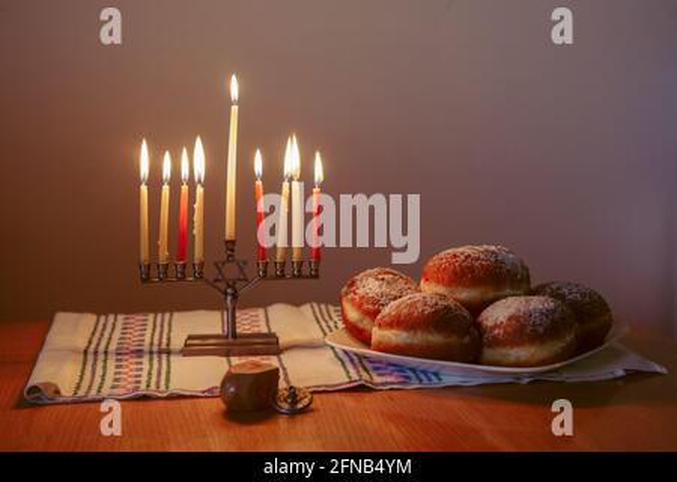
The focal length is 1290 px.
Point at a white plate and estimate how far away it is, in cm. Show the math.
Position in the image: (461, 368)
Edge pixels: (325, 341), (623, 335)
Size in pixels = sqrt((623 - 325)^2 + (341 - 335)^2) = 298 px
Physical size ≈ 24.5 cm
Distance from the camera = focal length * physical size / size in pixels = 1290 * 24.5 / 298 = 106.1 cm
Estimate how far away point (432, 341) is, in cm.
99.6
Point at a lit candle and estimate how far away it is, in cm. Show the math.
Position in the image: (232, 161)
Edge pixels: (229, 240), (233, 74)
Size in pixels = sqrt((233 - 229)^2 + (240 - 74)^2) = 166 px
Physical size ≈ 14.3 cm
Distance from the camera = focal length * physical size / size in pixels = 1290 * 14.3 / 166 = 111.1 cm
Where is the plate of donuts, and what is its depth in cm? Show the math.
Position in the image: (473, 315)
Edge pixels: (343, 312), (626, 327)
Size in pixels = sqrt((626 - 343)^2 + (327 - 312)^2) = 283 px
Physical size ≈ 22.2 cm
Distance from the camera = focal length * physical size / size in pixels = 1290 * 22.2 / 283 = 101.2 cm
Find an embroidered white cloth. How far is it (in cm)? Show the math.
Position in the image: (300, 362)
Edge pixels: (42, 353), (665, 371)
Size in pixels = sqrt((665 - 42)^2 + (371 - 353)^2) = 623 px
Physical size ≈ 50.9 cm
Distance from the camera = focal length * physical size / size in pixels = 1290 * 50.9 / 623 = 105.4 cm
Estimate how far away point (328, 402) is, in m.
0.96
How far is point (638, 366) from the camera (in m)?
1.03
